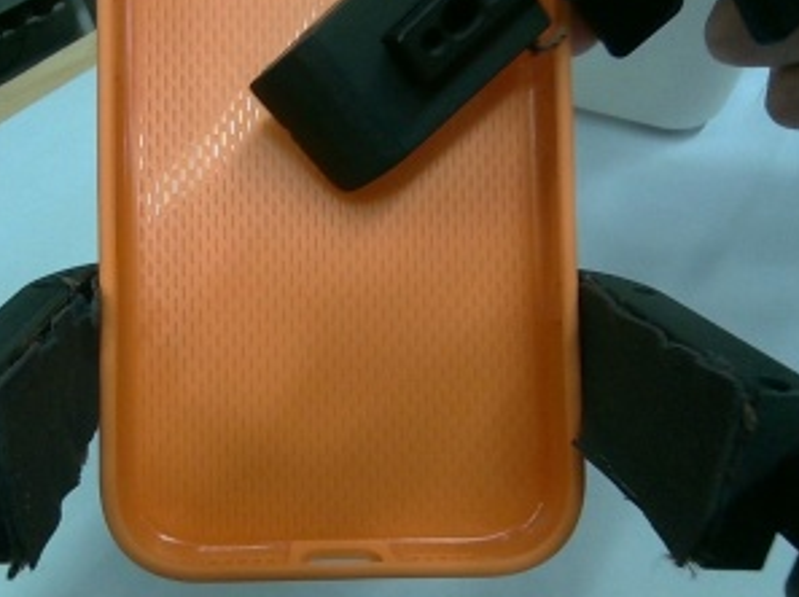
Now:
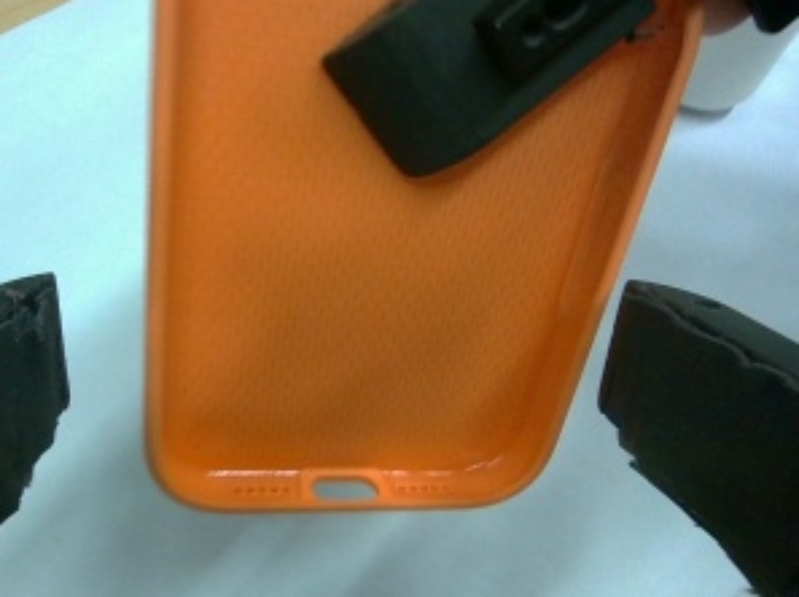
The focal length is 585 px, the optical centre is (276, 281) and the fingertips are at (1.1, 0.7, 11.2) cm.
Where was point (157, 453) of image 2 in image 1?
[120, 525]
